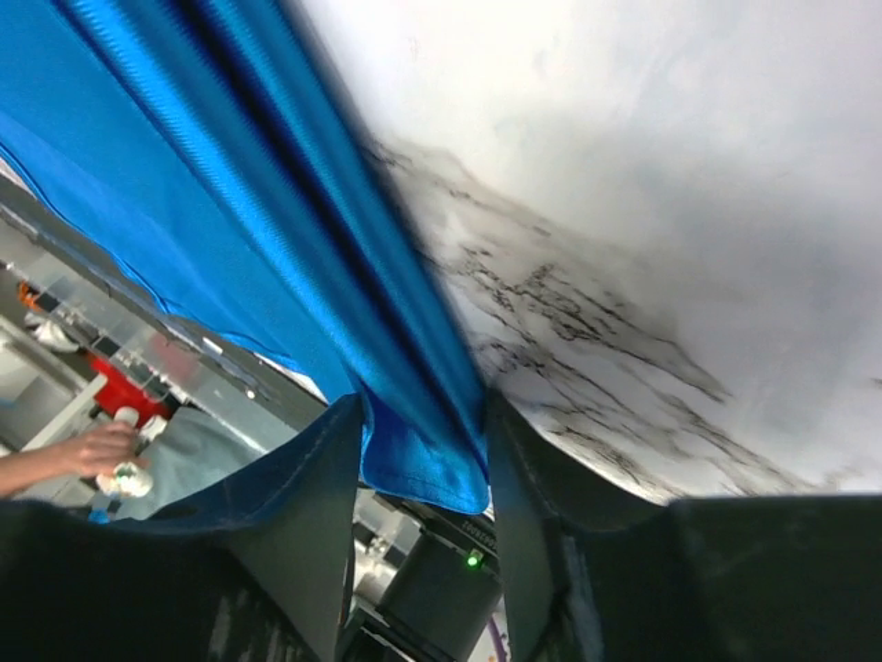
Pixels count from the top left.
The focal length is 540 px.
Operator: How far does the cloth seen at <179, 130> sit to either side of the jaws? Answer in millimetres. Tell me briefly.
Robot: Just about 35 mm left.
